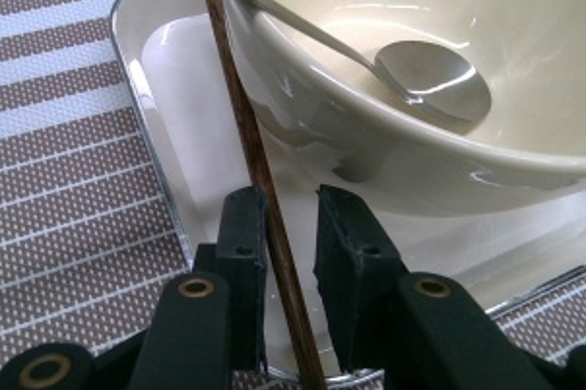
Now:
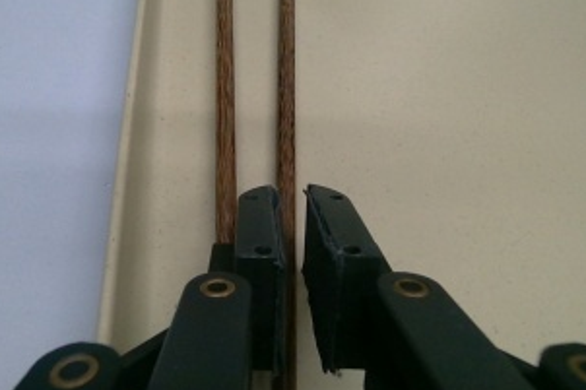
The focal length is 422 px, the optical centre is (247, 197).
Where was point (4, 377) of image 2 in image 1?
out of view
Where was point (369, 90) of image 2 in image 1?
out of view
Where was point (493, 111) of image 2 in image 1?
out of view
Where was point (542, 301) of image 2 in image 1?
out of view
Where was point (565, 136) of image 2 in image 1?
out of view
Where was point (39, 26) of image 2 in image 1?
out of view
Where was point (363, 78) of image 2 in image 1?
out of view
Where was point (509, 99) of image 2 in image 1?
out of view
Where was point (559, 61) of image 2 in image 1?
out of view
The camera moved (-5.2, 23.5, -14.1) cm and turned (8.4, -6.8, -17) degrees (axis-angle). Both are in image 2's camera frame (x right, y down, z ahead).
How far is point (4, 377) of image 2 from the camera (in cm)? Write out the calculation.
Same point in image 1: out of view, so can't triangulate
Estimated depth ≈ 9.3 cm
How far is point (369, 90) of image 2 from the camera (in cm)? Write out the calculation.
Same point in image 1: out of view, so can't triangulate
Estimated depth ≈ 16.1 cm
